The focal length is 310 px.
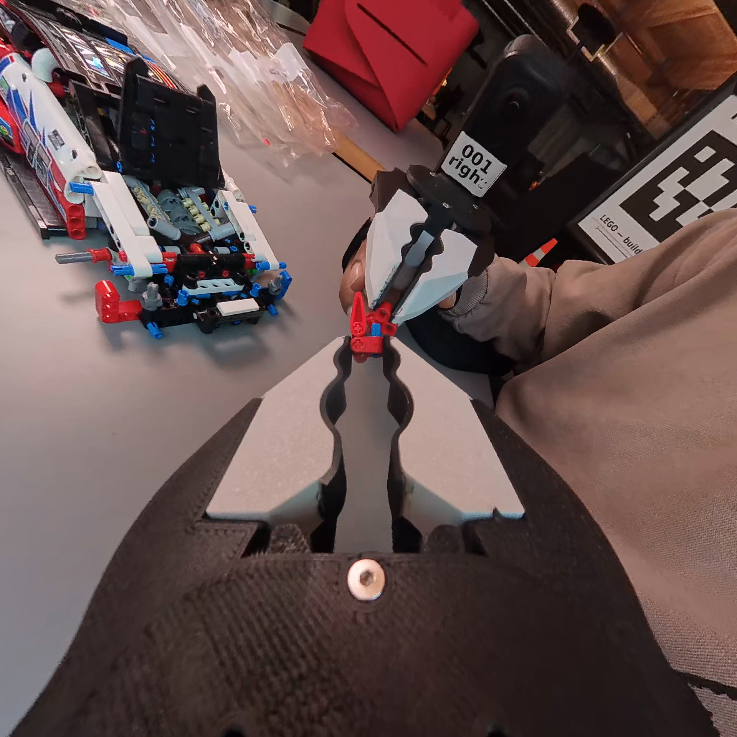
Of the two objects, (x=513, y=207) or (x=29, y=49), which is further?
(x=513, y=207)

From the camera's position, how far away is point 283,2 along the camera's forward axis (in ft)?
8.097

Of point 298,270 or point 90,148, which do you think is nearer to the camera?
point 90,148

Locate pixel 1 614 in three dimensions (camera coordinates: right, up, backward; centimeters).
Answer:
(-11.5, -7.7, -9.7)

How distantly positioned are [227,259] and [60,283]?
3.32 inches

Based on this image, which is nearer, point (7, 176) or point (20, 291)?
point (20, 291)

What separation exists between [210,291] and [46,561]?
0.143 metres

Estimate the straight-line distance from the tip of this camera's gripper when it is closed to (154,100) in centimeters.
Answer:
16.7

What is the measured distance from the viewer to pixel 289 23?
2.988 feet

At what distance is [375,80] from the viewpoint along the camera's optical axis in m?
0.733

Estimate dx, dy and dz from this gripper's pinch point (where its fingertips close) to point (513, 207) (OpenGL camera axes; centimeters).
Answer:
(58.7, 63.9, -110.2)

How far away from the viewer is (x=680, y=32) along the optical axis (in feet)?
12.437

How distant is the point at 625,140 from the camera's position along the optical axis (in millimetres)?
4640

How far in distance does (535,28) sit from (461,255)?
664.6 cm

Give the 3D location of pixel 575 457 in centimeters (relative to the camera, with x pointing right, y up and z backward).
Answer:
(15.7, -6.7, -23.5)

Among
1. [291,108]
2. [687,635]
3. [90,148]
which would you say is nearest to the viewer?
[687,635]

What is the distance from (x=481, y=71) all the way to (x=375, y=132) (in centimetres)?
560.8

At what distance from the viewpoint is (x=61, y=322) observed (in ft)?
0.505

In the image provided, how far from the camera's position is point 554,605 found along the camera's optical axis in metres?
0.047

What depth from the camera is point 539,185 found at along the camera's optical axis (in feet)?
4.089

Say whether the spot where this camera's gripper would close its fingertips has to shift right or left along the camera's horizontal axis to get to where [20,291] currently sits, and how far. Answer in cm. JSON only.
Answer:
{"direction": "left", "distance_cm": 17.1}

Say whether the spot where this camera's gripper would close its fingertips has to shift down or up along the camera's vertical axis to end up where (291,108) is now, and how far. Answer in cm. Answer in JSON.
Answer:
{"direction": "up", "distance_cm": 31.7}

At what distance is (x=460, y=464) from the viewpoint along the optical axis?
0.244 feet

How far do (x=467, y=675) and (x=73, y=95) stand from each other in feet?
0.895

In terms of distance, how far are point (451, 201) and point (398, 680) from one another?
0.243 metres

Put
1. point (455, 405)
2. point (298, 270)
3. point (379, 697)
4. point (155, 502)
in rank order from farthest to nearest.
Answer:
point (298, 270), point (455, 405), point (155, 502), point (379, 697)

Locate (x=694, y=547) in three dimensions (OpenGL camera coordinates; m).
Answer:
(0.168, -0.092, -0.159)
